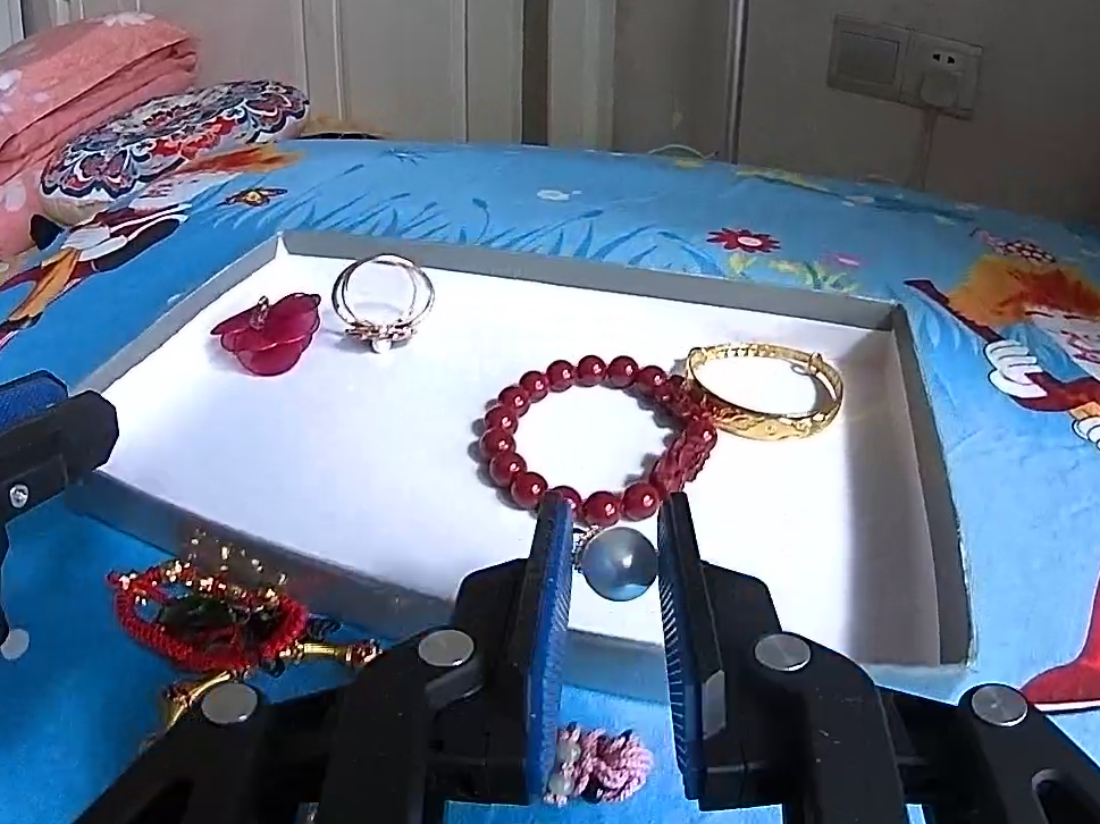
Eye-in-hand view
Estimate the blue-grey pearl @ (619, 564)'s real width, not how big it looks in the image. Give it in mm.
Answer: 13 millimeters
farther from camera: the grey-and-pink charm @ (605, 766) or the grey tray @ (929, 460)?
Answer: The grey tray
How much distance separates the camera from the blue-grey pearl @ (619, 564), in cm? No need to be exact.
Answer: 11 centimeters
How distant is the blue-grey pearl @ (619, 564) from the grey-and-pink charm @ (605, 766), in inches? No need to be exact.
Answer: 2 inches
